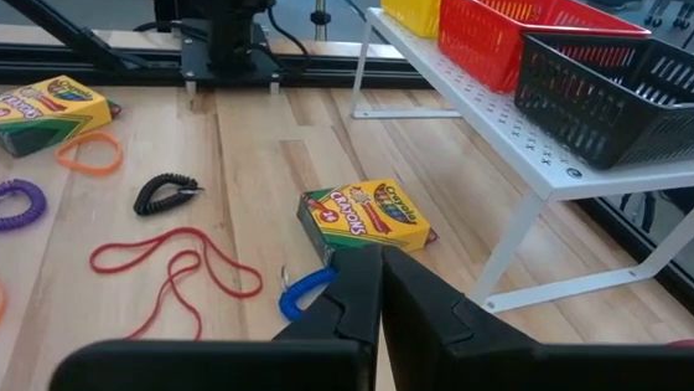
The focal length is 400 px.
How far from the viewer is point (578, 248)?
406mm

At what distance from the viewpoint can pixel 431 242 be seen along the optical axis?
377mm

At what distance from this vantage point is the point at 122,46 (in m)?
0.564

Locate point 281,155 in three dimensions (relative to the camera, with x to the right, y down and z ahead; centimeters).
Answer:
(-7.1, -4.3, 44.2)

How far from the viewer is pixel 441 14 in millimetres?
354

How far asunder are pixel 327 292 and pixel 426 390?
24 mm

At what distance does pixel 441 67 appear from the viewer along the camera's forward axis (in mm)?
348

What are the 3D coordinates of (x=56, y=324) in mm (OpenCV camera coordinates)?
(-189, 84, 260)

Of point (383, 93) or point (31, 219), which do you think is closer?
point (31, 219)

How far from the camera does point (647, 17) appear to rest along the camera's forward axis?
147.79 inches

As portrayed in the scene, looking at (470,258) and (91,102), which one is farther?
(91,102)

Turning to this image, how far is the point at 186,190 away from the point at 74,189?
96mm

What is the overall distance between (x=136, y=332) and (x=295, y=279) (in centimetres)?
11.4

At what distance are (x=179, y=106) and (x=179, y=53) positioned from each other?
0.369 ft

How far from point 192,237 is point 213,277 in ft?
0.156

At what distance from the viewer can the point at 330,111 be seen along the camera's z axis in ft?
1.762

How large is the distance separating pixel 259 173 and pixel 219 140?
69 mm

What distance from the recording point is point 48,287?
279 mm

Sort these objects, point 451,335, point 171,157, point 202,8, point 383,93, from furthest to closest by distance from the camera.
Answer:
point 383,93 > point 202,8 > point 171,157 > point 451,335

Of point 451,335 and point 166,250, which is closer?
point 451,335

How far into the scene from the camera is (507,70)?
30.5 centimetres

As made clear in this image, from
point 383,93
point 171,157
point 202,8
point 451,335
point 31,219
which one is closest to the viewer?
point 451,335

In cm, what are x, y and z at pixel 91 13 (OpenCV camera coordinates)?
(-158.8, -113.1, 247.3)
